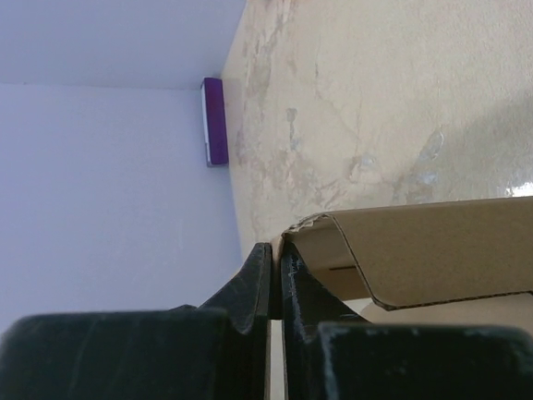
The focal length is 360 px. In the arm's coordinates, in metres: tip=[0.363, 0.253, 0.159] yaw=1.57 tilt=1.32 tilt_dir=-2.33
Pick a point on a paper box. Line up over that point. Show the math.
Paper box: at (458, 248)
Spot straight below the gripper: (524, 226)
Offset right in the picture ≈ 0.051 m (measured in the arm's xy plane; from this camera angle, the point appears left of the landing spot)
Offset up in the picture ≈ 0.010 m (measured in the arm's xy plane; from this camera angle, the point appears below the landing spot)
Picture right, in the arm's axes = (cos(yaw), sin(yaw)) = (cos(1.57), sin(1.57)) = (0.001, 1.000)
Picture up, in the arm's axes = (-sin(yaw), cos(yaw)) = (-1.000, 0.001)
Move = offset right * picture right + offset up * picture up = 0.051 * (0.001, 1.000) + 0.010 * (-1.000, 0.001) = (-0.010, 0.051) m
Target = tip + move = (0.363, 0.253) + (-0.010, 0.051) = (0.353, 0.304) m
Length of the move = sqrt((-0.010)^2 + 0.051^2) = 0.052 m
Lined up before moving (within 0.02 m)? 0.052 >= 0.02, so no
